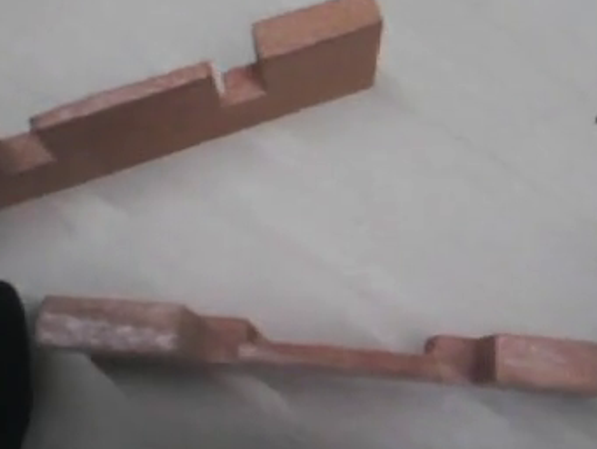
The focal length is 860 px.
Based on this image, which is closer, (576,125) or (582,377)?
(582,377)

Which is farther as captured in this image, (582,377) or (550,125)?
(550,125)

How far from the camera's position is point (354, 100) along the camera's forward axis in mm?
143

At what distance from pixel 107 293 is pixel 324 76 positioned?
0.047 m

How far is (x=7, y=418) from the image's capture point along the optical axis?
0.392 feet

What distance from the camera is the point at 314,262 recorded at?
0.137m

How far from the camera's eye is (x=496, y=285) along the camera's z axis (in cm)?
13.7

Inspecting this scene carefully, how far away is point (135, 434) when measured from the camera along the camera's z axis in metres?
0.132

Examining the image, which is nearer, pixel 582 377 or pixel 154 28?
pixel 582 377

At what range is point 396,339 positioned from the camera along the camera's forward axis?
13.5cm

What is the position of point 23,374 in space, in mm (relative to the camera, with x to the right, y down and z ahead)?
(-37, 20, 124)

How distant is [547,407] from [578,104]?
0.050m

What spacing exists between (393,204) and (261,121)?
0.083 feet

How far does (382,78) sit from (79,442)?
73 millimetres

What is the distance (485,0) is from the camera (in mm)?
147

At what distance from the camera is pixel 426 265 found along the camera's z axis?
137 millimetres

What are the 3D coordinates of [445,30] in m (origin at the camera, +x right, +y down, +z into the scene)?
(0.025, -0.033, 0.146)

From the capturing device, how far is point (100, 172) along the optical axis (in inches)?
5.43

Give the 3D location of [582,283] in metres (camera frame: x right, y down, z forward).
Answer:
(0.045, 0.009, 0.137)

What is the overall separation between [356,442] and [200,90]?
0.186 ft
